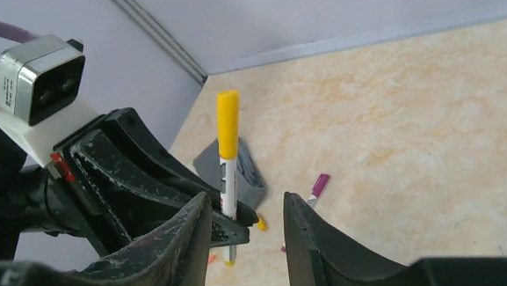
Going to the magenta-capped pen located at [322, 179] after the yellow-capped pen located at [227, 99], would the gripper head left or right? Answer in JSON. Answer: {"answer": "right"}
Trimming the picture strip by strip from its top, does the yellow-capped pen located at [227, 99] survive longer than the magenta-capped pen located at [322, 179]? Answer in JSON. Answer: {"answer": "no"}
